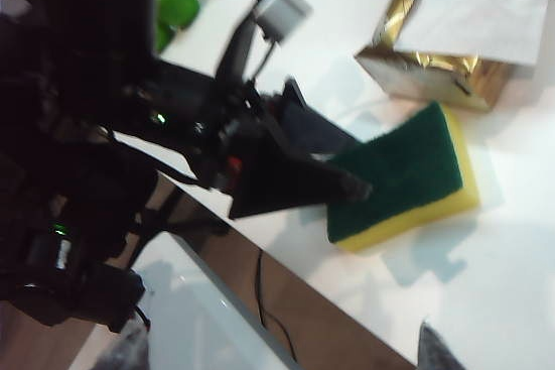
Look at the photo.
Horizontally, the sponge located at (417,168) is offset from the gripper to the right.
Depth-wise, along the approach, the brown cardboard box located at (470,81) lies in front of the fingers by 20.3 cm.
To line up with the brown cardboard box located at (470,81), the gripper must shift right.
In the gripper's forward direction, the gap from the tips to the sponge located at (417,168) measures 18.3 cm.
